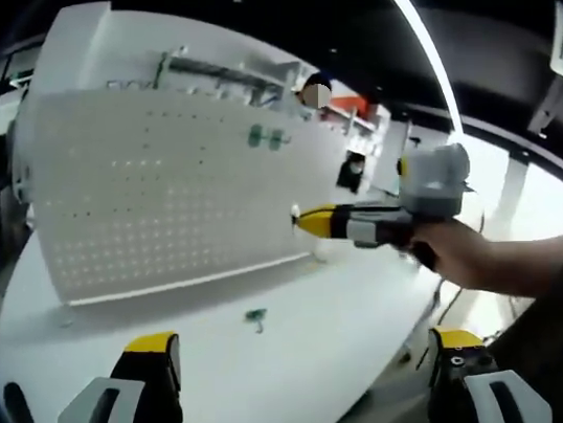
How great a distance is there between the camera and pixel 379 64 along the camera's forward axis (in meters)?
2.71

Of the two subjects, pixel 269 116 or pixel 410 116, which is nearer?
pixel 269 116

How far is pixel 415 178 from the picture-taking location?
0.584 ft

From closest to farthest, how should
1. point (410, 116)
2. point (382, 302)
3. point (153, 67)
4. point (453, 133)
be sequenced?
point (382, 302) < point (153, 67) < point (453, 133) < point (410, 116)

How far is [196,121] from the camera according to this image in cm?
33.5

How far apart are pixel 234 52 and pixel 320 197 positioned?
9.389ft

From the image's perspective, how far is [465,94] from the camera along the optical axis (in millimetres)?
2339

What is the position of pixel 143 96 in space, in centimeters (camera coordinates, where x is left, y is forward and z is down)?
(21.4, 26.1, -17.9)

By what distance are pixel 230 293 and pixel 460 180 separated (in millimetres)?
444

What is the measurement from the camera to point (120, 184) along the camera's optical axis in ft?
0.94

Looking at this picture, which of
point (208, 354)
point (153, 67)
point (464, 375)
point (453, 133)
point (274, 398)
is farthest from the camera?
point (453, 133)

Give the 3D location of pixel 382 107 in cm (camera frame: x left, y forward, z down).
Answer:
(-225.8, 436.7, -246.8)

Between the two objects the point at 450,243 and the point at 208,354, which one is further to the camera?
the point at 208,354

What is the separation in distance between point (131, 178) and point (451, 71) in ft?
12.02

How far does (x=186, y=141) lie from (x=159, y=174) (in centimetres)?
7.0

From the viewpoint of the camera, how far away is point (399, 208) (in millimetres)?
210

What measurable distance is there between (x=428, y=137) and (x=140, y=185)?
5.71 m

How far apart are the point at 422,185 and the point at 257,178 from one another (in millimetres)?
339

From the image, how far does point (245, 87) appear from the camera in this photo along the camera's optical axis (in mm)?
2732

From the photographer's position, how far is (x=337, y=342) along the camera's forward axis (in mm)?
350

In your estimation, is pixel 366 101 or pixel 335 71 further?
pixel 366 101

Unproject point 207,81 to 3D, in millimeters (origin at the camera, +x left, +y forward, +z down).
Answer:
(964, 2372, -1661)

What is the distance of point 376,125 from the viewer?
14.160 ft
